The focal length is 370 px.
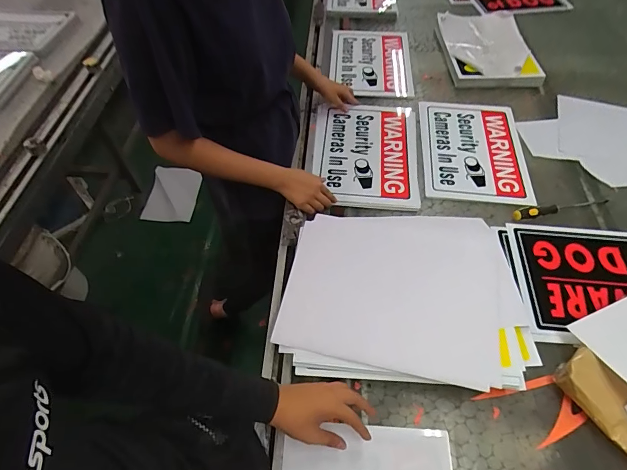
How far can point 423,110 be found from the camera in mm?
1042

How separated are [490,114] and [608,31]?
0.747m

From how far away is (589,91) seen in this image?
3.659 feet

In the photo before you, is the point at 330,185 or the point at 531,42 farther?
the point at 531,42

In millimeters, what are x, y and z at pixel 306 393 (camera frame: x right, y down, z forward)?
(-11, 227, 528)

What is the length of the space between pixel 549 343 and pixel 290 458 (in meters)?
0.505

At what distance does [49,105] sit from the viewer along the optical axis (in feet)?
3.912

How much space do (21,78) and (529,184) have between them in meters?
1.589

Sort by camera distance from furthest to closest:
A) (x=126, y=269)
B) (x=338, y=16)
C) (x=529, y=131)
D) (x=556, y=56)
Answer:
(x=126, y=269) → (x=338, y=16) → (x=556, y=56) → (x=529, y=131)

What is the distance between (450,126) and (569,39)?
68.0 cm

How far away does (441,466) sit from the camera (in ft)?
1.759

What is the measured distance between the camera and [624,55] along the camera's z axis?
4.076 ft

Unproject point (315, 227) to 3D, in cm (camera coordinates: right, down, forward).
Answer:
(0.4, -1.5, 73.9)

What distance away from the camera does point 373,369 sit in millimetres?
591

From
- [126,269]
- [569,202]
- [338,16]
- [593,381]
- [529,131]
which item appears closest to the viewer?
[593,381]

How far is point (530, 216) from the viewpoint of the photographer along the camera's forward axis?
2.709 feet

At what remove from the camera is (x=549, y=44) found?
121.8cm

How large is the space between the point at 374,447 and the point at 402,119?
31.81 inches

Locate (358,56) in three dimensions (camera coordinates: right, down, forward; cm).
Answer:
(14.8, -58.6, 120.7)

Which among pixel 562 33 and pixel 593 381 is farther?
pixel 562 33

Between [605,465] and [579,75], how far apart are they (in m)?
1.104

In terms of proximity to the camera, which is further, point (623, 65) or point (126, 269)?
point (126, 269)

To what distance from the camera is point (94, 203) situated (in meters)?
1.933
